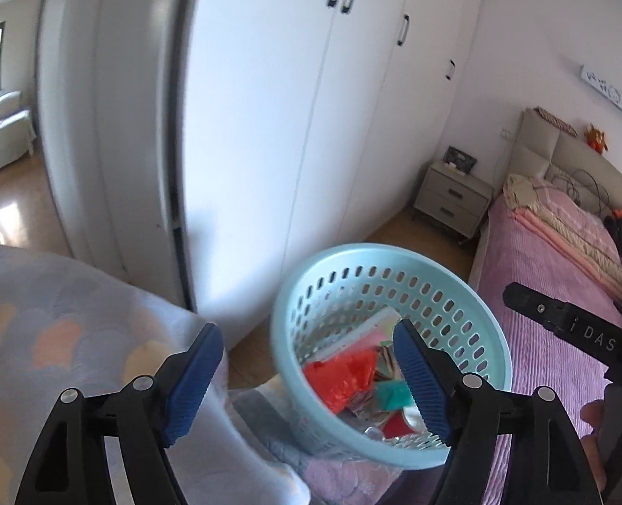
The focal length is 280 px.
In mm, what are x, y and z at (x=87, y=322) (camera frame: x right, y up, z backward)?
(-174, -54, -162)

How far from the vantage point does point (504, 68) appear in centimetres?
131.5

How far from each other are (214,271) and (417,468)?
55.9 centimetres

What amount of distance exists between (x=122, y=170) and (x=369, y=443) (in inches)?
28.57

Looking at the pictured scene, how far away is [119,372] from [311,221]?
0.802 metres

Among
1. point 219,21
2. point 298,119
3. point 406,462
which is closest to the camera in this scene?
point 406,462

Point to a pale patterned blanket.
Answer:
[34, 326]

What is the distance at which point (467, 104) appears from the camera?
1.650 meters

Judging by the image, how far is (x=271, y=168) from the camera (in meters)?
0.590

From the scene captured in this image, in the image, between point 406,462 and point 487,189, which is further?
point 487,189

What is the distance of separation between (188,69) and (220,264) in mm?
424

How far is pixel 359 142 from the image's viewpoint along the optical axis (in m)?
0.885

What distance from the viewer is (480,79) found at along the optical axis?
1.483 meters

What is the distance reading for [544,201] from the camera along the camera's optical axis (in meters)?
1.074

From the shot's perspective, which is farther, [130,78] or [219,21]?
[130,78]

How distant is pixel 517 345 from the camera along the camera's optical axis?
47.7 centimetres

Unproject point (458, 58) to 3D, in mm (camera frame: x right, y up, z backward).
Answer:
(962, 1263, -1305)

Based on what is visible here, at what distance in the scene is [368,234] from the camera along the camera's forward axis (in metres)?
1.591
